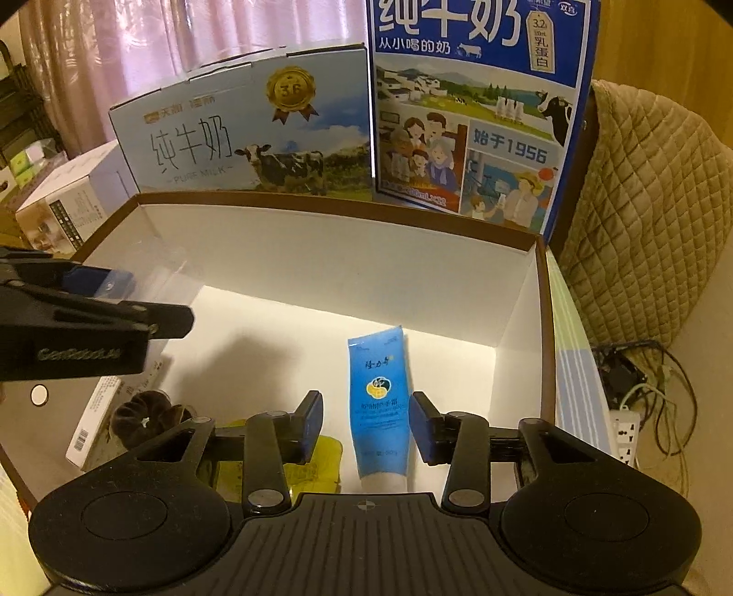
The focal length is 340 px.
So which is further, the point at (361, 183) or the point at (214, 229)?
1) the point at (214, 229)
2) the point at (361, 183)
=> 2)
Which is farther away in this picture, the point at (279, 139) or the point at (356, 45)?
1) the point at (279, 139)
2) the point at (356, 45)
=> 1)
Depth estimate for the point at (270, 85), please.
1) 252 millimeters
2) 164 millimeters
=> 1)
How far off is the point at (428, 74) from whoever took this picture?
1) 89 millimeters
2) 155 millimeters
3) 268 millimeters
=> 3)
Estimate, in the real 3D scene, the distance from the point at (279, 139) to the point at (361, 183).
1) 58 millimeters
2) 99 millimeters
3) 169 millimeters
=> 2)
